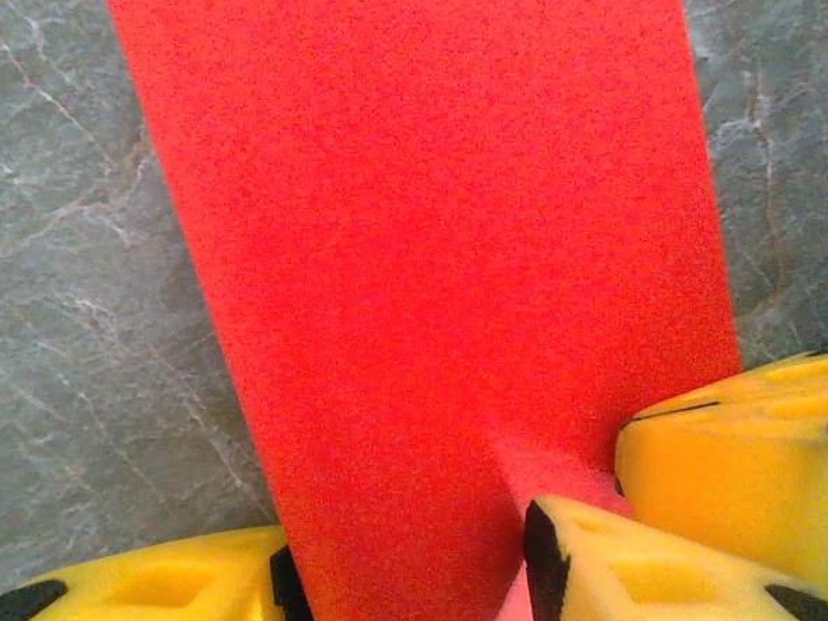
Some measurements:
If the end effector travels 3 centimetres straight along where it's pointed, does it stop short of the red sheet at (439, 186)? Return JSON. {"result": false}
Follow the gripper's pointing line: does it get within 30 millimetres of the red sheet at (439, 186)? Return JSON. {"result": false}
